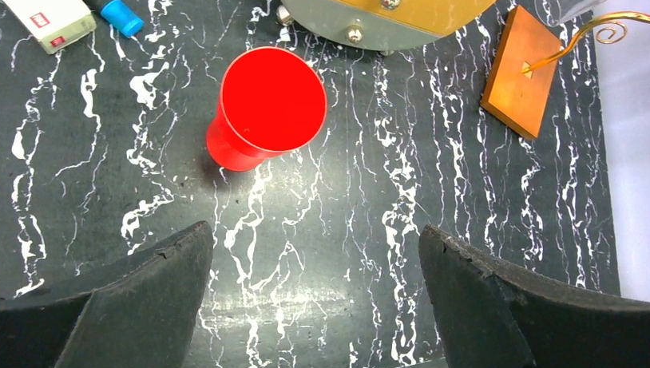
Is the gap between the camera and the spot at pixel (88, 261) smaller than 16 centimeters? Answer yes or no.
No
Are the camera and the spot at pixel (95, 346) separated by more than 20 centimeters? Answer yes or no.
No
Range to the spot at pixel (332, 128)?
46.8 centimeters
distance camera the spot at pixel (256, 160)
37.4 centimeters
